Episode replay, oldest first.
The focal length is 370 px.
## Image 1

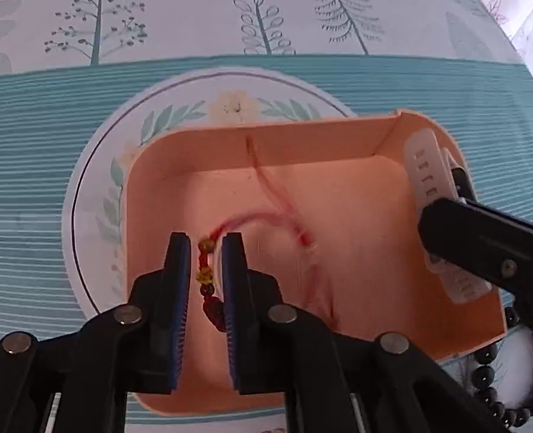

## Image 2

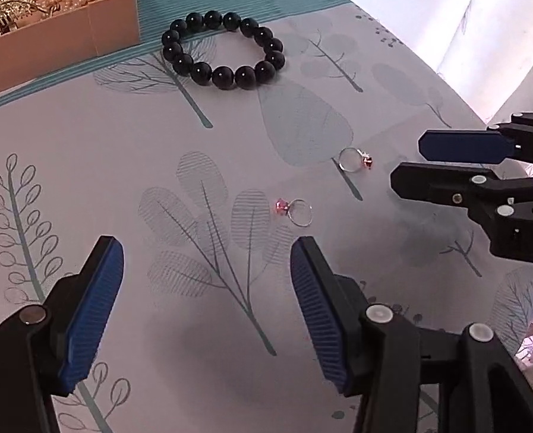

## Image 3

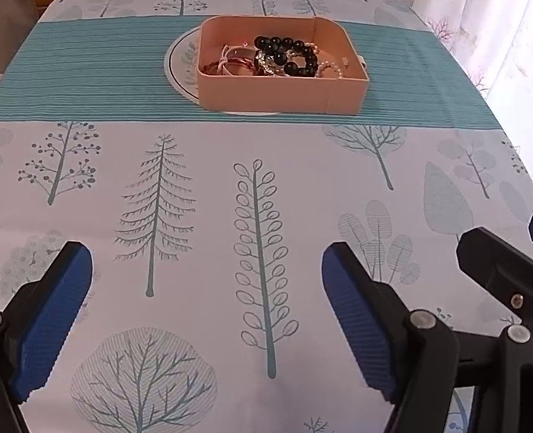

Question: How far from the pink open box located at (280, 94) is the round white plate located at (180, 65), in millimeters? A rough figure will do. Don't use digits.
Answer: one hundred forty-one millimetres

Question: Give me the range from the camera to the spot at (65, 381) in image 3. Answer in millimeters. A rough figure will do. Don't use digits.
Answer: two hundred fifteen millimetres

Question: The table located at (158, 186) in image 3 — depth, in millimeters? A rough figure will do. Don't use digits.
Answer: three hundred ten millimetres

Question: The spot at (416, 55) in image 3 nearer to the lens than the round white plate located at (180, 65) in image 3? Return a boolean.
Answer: false

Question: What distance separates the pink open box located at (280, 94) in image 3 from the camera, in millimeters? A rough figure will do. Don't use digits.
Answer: three hundred fifty-four millimetres

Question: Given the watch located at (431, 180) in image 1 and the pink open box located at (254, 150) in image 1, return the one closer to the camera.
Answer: the watch

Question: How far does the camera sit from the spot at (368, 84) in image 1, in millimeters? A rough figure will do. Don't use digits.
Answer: two hundred fifty millimetres

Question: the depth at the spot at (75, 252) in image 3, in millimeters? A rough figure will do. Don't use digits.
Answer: one hundred four millimetres

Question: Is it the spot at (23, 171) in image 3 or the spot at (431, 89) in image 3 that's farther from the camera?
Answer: the spot at (431, 89) in image 3

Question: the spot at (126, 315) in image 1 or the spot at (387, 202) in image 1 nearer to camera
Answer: the spot at (126, 315) in image 1

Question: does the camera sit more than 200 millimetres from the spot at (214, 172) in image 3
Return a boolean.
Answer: true

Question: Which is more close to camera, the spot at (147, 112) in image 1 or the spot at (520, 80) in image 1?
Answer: the spot at (147, 112) in image 1

